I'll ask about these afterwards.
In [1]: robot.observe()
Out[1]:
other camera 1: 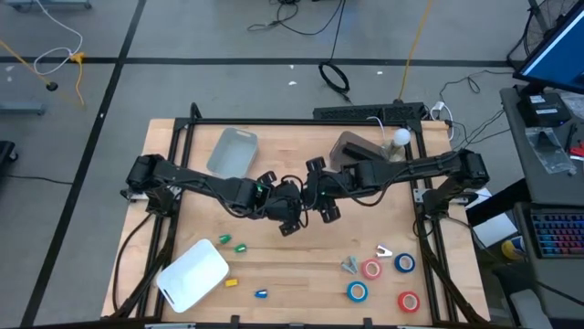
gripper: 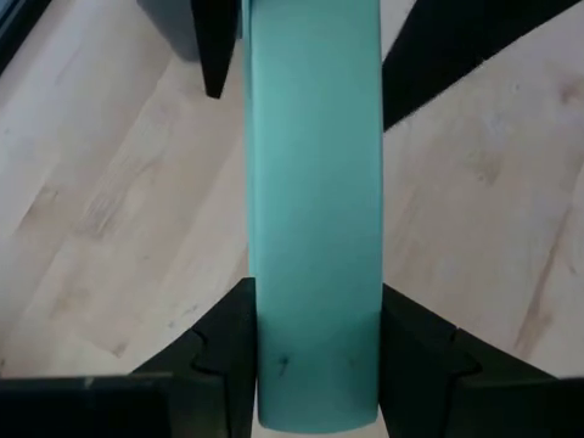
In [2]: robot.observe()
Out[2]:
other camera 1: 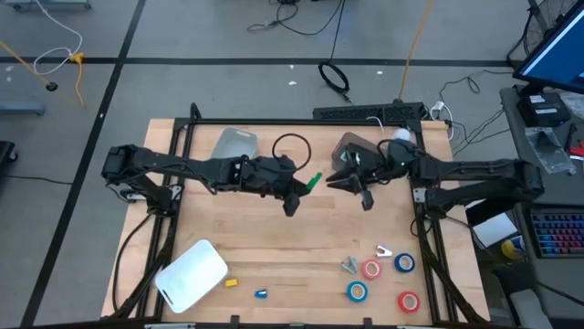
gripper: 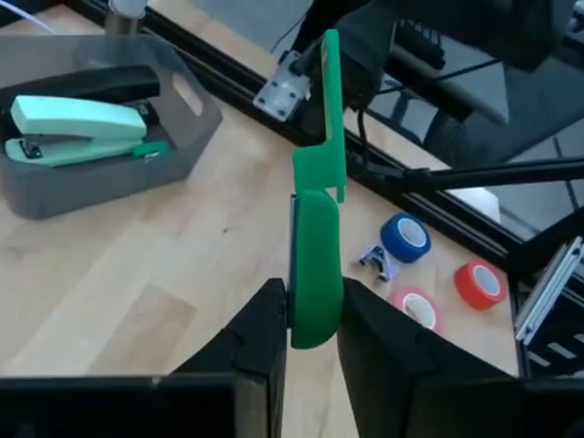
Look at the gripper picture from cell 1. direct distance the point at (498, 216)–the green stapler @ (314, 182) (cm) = 23.3
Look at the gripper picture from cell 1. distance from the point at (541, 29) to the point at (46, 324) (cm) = 43.6
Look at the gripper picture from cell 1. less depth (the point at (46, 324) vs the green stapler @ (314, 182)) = green stapler @ (314, 182)
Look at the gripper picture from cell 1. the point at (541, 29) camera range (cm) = 30.4
